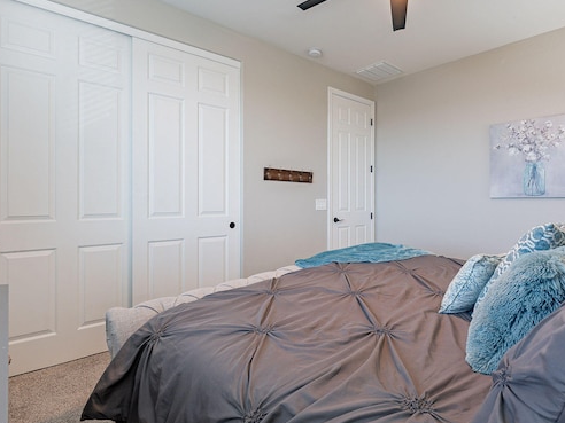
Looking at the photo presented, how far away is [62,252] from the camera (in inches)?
93.9

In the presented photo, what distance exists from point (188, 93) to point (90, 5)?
831 millimetres

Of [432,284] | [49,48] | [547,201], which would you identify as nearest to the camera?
[432,284]

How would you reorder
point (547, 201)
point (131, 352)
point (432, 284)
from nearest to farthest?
point (131, 352)
point (432, 284)
point (547, 201)

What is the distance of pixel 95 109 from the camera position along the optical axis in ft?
8.12

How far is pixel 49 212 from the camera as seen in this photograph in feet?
7.69

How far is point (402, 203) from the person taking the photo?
395 centimetres

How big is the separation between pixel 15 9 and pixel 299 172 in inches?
95.4

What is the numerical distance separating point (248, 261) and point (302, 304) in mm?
1888

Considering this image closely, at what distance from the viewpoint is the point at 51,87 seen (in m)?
2.32

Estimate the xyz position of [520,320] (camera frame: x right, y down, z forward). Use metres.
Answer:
(0.61, 0.28, 0.78)

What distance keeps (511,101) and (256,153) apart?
8.36 feet

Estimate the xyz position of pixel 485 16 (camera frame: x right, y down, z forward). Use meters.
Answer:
(1.70, -1.63, 2.56)

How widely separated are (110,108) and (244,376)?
234 centimetres

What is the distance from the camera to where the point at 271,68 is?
10.9 feet

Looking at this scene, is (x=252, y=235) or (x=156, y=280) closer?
(x=156, y=280)

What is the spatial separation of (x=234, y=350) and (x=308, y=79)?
327cm

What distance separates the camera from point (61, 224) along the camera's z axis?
2378mm

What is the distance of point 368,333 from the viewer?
107 centimetres

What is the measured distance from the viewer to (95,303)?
2.52m

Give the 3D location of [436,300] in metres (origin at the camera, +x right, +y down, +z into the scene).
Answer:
(0.68, 0.39, 1.37)
